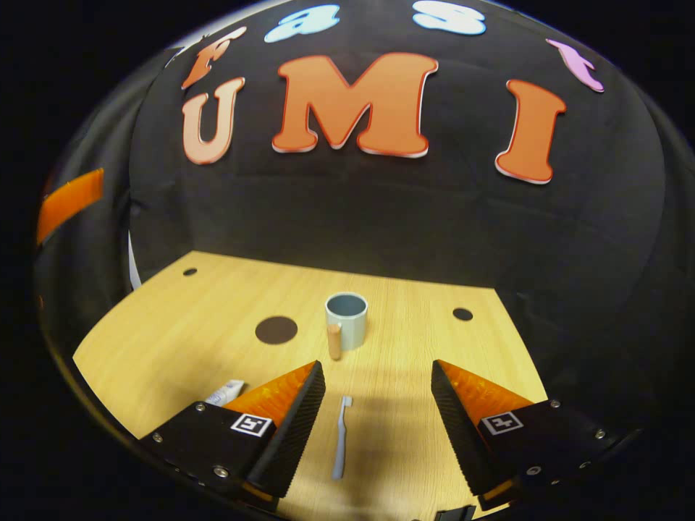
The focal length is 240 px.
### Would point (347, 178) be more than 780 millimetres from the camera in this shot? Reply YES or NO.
NO

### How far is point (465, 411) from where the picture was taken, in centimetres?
7.3 centimetres

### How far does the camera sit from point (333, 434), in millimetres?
231 millimetres

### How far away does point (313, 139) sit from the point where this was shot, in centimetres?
45.0 centimetres

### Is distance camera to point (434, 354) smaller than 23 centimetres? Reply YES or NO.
NO

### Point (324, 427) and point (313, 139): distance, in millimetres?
604 millimetres

